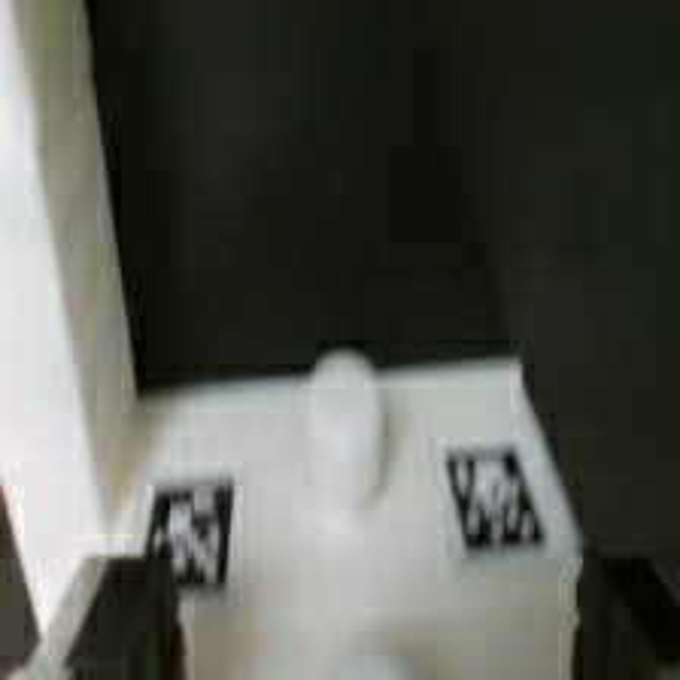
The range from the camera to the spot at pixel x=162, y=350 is 13.6 centimeters.
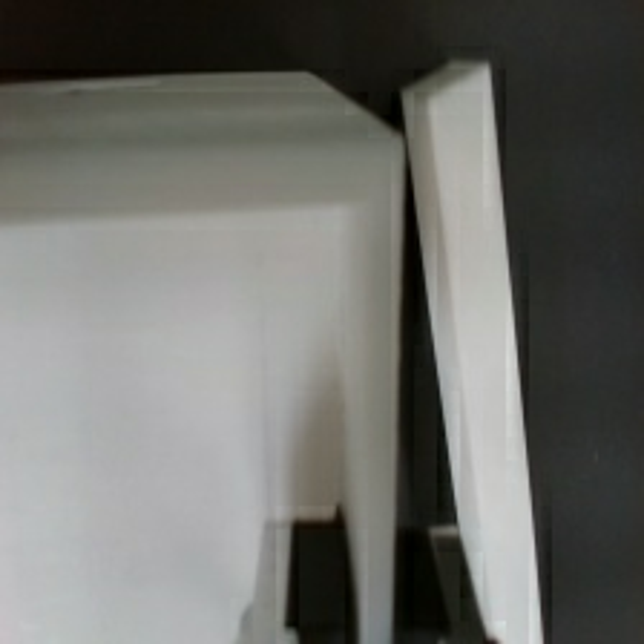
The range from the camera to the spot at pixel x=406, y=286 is 16.5 centimeters.
